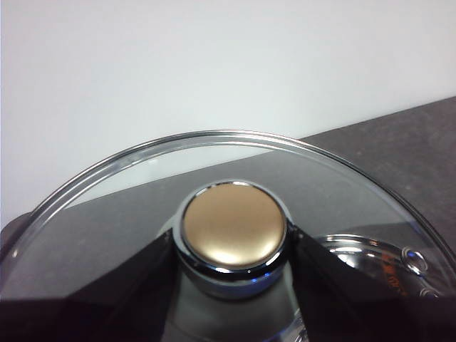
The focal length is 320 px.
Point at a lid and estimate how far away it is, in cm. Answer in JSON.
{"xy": [229, 201], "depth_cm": 11.5}
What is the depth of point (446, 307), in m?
0.056
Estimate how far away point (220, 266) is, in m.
0.098
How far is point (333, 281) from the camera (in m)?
0.087
